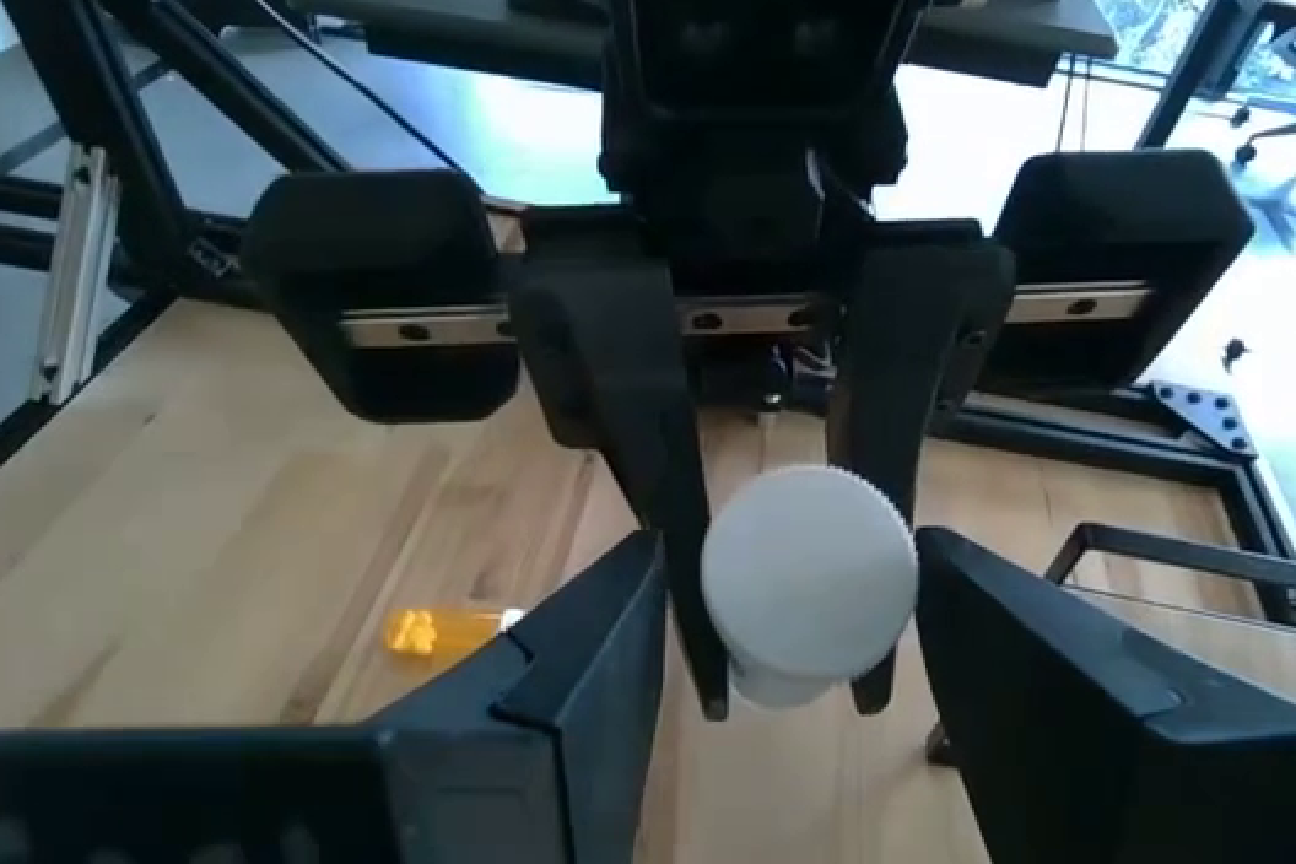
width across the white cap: 0.03 meters
